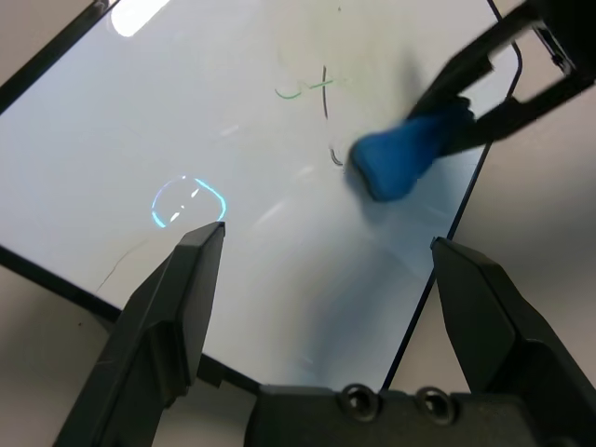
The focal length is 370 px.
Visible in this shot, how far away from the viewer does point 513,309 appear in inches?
3.32

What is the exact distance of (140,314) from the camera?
0.08 metres

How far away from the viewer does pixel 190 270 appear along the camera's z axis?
9.2cm

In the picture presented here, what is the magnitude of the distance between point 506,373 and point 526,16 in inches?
6.06

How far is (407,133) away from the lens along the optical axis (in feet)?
0.67

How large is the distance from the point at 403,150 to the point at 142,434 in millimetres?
178

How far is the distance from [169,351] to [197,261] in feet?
0.08

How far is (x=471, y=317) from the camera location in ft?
0.32

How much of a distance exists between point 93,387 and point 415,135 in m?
0.19

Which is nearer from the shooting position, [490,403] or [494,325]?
[490,403]

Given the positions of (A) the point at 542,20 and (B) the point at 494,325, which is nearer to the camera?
(B) the point at 494,325

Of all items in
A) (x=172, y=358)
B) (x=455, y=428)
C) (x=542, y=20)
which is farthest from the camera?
(x=542, y=20)

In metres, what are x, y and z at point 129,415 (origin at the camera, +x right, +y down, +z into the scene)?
(-0.031, 0.035, 0.067)

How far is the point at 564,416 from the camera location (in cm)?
7.1

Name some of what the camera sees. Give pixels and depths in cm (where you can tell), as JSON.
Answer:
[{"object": "eraser", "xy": [397, 161], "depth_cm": 20.2}, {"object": "scribbles", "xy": [323, 85]}]

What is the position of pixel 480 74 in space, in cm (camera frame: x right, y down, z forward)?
(9.0, -7.5, 18.1)

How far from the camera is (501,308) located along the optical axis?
0.279ft

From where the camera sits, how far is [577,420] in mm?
69
